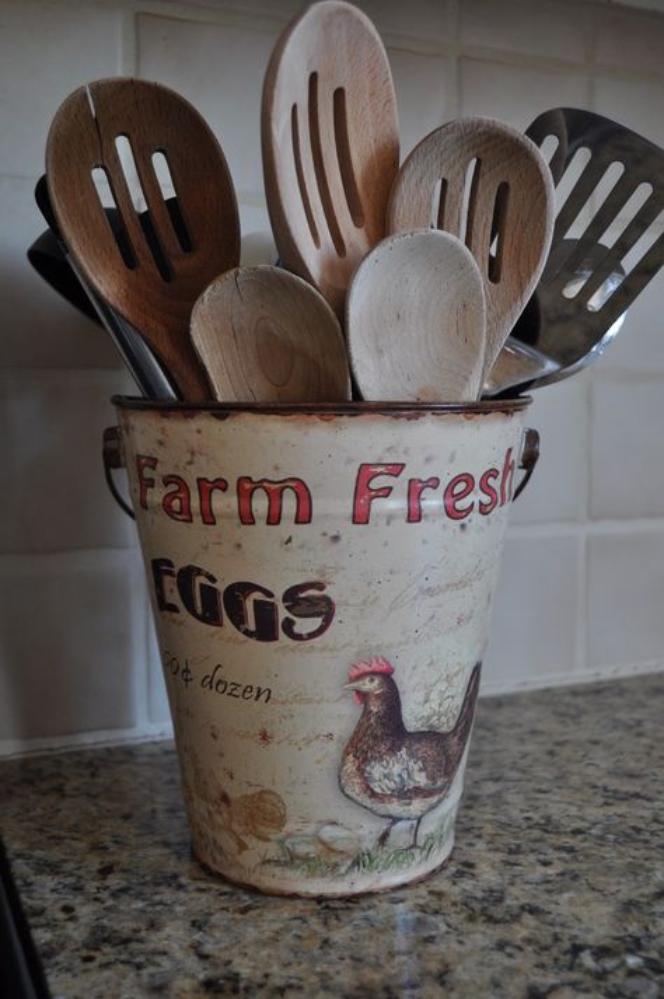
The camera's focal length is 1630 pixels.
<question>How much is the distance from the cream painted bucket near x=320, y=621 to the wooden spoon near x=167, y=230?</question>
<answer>17.0 centimeters</answer>
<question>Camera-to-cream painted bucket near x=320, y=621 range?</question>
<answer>57.6 centimeters</answer>
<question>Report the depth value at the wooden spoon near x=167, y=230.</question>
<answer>63.4 centimeters</answer>
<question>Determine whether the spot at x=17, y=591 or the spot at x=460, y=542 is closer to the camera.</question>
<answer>the spot at x=460, y=542</answer>
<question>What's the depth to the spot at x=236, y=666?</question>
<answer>58.6 centimeters</answer>
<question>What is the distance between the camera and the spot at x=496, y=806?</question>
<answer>69.5 centimeters</answer>
